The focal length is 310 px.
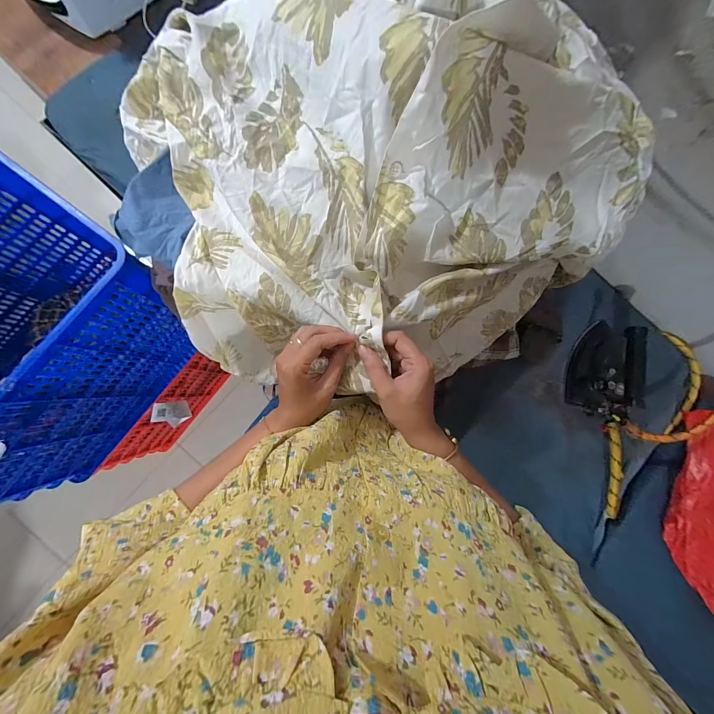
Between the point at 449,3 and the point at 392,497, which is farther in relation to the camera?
the point at 449,3

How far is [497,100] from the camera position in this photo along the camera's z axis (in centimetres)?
27.5

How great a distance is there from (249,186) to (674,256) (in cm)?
77.9

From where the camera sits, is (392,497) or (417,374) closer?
(392,497)

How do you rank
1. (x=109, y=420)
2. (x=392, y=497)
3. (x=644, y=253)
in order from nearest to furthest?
(x=392, y=497) < (x=644, y=253) < (x=109, y=420)

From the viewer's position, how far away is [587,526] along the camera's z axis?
62.9cm

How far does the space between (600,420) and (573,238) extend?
1.688 feet

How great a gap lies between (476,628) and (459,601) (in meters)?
0.014

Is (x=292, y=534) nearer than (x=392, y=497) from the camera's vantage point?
Yes

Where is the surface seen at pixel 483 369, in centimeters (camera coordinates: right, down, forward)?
(26.3, 2.7, 64.5)

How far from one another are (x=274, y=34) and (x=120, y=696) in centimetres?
47.0

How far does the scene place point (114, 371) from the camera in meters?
0.688

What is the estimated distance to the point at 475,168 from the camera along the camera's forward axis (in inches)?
11.99

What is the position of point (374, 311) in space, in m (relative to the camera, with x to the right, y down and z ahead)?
(0.018, -0.049, 0.331)

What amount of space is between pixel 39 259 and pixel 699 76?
4.382 feet

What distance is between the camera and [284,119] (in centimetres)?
31.2

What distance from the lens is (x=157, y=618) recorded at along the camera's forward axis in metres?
0.172

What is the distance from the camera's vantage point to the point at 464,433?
2.115 ft

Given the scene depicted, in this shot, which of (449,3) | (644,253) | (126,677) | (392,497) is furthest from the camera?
(644,253)

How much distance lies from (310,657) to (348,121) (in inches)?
15.01

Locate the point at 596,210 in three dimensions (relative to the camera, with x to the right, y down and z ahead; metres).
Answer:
(0.243, -0.149, 0.314)

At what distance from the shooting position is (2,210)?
2.222 ft

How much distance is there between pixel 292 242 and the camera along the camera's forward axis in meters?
0.344
